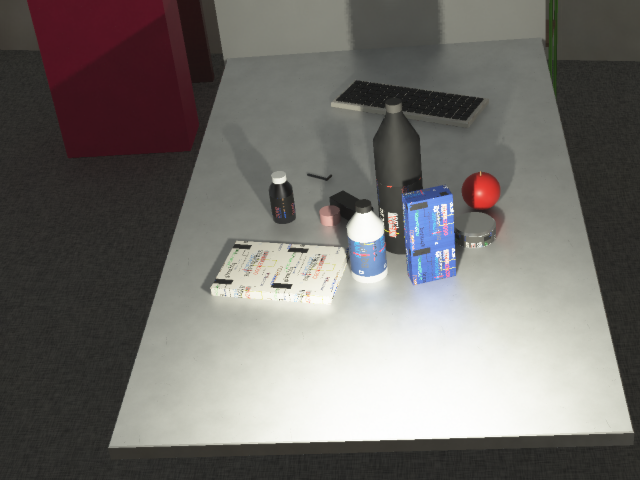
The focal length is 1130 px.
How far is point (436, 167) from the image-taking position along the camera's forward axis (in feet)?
8.109

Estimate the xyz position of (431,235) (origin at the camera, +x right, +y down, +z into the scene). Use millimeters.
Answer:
(204, -8, 2071)

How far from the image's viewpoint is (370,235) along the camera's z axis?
2.084 metres

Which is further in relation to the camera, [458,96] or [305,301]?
[458,96]

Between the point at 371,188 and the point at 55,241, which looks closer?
the point at 371,188

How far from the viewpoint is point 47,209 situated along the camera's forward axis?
13.025ft

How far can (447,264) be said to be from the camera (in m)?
2.114

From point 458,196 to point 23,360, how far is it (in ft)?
5.011

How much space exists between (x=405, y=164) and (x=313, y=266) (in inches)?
10.54

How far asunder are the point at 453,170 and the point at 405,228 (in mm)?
414

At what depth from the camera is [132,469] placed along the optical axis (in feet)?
9.375

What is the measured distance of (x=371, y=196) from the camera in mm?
2400

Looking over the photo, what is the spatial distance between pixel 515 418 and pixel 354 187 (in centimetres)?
78.6

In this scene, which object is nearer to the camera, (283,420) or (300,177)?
(283,420)

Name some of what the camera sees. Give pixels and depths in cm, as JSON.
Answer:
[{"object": "cylinder", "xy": [330, 215], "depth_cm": 230.9}]

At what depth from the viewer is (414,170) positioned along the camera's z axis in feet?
6.946

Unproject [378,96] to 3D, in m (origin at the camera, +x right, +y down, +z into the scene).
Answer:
(0.142, -0.348, 2.747)

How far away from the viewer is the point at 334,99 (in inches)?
108.73
